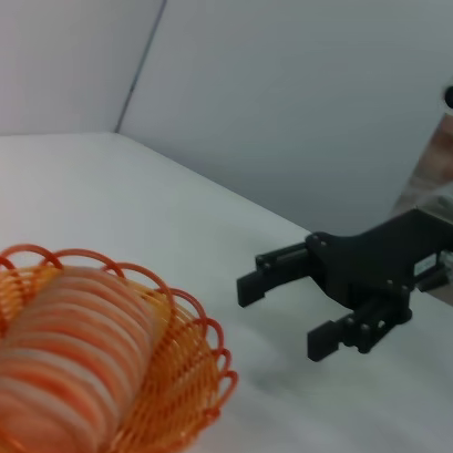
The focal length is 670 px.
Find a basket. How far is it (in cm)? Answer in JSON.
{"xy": [189, 381], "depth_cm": 35.2}
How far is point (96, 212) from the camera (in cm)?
58.7
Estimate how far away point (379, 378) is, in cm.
52.2
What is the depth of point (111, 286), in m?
0.337
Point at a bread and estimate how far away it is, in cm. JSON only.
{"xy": [59, 384], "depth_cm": 26.2}
